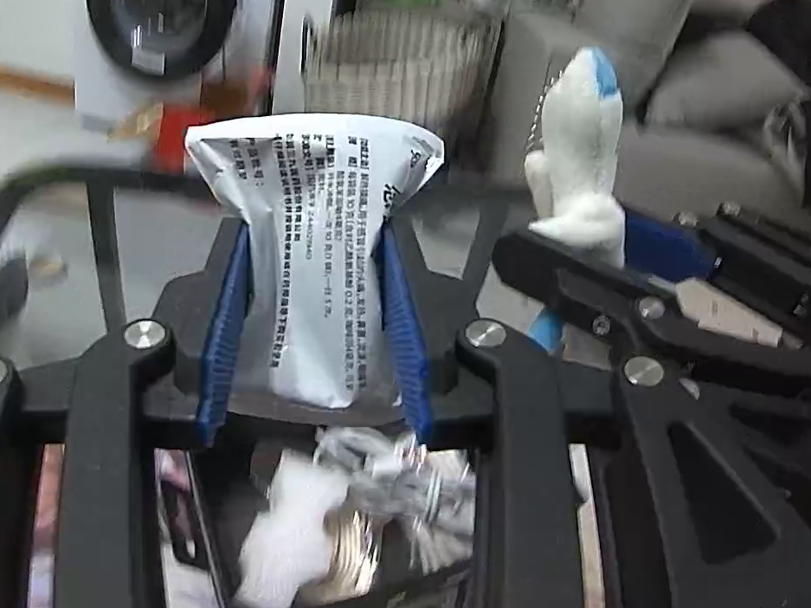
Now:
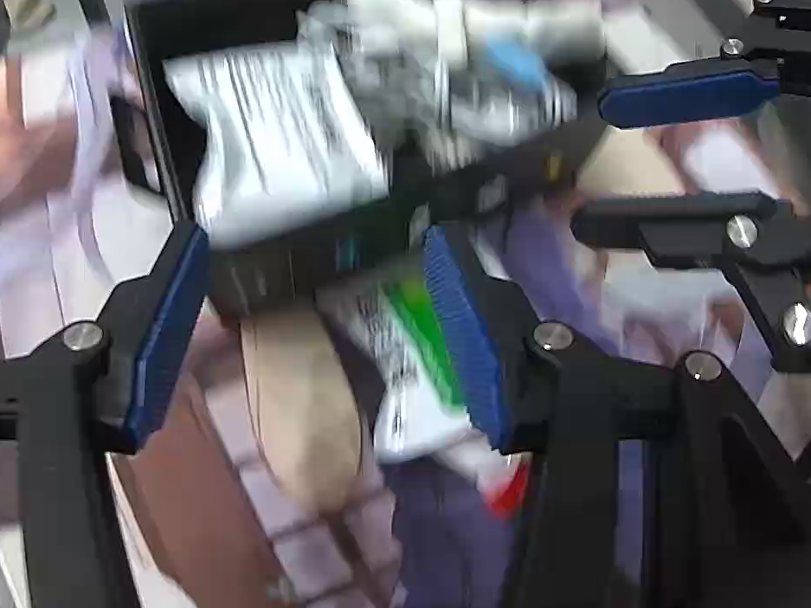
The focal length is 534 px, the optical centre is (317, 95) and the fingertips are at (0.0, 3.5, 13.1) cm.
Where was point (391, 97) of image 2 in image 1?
[388, 500]
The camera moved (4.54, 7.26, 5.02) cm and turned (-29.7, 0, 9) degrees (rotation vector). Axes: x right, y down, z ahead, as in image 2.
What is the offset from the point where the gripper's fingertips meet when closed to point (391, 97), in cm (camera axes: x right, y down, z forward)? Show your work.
Match in image 1: (388, 500)
Lens distortion: too large to triangulate
Depth ~ 21.9 cm
Right of the camera = (x - centre x) * depth / focal length = (391 - 317) * 21.9 / 534 = 3.0 cm
Down from the camera = (y - centre y) * depth / focal length = (97 - 95) * 21.9 / 534 = 0.1 cm
From the fingertips = (right, down, depth) - fingertips = (3.0, 0.1, 21.9) - (0.0, 3.5, 13.1) = (3.0, -3.4, 8.8) cm
Would closing now pinch that exact spot? no
